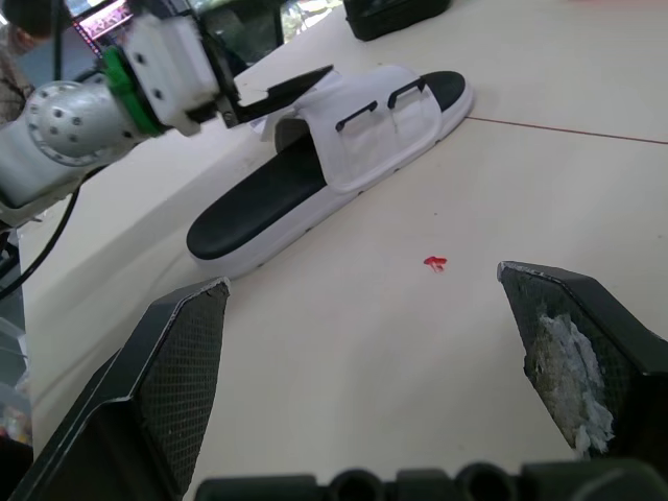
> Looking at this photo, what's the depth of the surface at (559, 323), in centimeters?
7.5 cm
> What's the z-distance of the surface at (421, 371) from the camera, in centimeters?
17.4 cm
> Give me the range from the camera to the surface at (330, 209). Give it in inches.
10.9 in
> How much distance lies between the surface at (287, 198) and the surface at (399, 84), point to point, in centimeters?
11.1 cm
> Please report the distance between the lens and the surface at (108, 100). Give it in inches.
10.0 in
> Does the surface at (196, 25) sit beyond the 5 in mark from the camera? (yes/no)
yes
